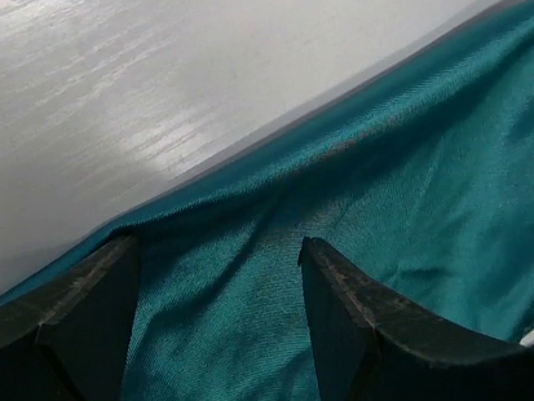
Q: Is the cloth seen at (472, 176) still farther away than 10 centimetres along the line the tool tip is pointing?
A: no
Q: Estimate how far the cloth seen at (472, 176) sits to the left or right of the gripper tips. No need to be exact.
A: Close to 5 inches to the right.
